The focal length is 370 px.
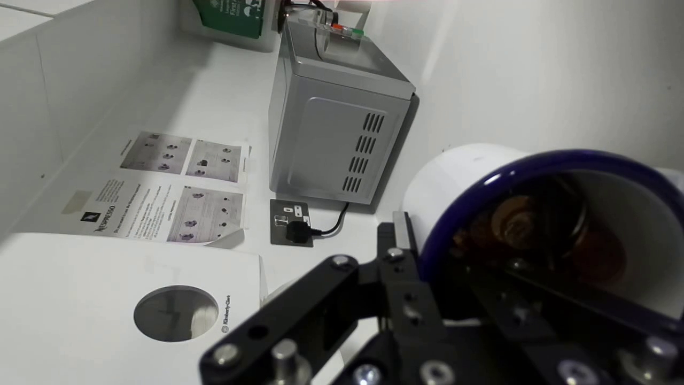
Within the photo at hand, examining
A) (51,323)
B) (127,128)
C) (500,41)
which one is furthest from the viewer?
(127,128)

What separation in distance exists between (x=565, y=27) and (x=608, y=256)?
0.363 m

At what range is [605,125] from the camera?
35.3 centimetres

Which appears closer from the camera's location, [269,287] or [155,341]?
[155,341]

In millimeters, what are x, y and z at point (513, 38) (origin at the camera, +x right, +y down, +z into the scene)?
(238, -206, 492)

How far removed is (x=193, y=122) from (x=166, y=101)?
13.2 centimetres

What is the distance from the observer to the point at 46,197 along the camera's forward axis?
648 mm

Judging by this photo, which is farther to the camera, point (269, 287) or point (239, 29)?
point (239, 29)

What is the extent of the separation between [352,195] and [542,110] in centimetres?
45.9

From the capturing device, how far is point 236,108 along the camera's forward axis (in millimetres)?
1156

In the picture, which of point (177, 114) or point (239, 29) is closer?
point (177, 114)

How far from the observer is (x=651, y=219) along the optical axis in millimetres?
136

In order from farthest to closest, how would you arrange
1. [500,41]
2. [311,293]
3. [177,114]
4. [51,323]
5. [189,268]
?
[177,114] > [500,41] > [189,268] > [51,323] > [311,293]

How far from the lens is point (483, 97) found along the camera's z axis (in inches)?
20.98

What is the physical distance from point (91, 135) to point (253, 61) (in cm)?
89.5

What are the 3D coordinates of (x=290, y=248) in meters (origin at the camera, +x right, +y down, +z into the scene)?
(-0.088, 0.109, 0.707)

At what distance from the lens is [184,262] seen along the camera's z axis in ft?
1.479

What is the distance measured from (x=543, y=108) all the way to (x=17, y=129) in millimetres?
736

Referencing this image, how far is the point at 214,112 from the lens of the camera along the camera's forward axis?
1094 millimetres

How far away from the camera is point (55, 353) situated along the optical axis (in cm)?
32.9

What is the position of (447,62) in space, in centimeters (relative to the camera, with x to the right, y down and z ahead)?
(19.5, -22.9, 64.4)

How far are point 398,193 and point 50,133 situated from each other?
66.0 cm

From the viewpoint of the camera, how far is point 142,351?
13.76 inches
